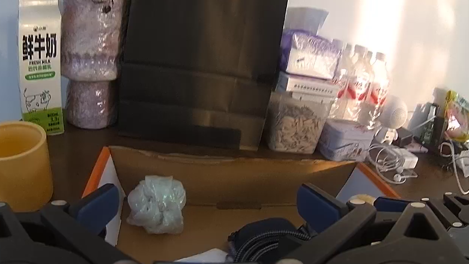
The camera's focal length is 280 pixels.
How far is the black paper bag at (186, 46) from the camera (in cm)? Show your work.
True span ≈ 25.3 cm
Edges: (126, 37), (277, 61)
Span in the image = sqrt((277 - 126)^2 + (61 - 37)^2) = 153 px
Distance from the camera = focal length * true span / span in the image = 280 * 25.3 / 153 = 46.3 cm
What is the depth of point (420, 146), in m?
0.616
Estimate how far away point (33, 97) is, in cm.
38.5
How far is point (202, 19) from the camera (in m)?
0.432
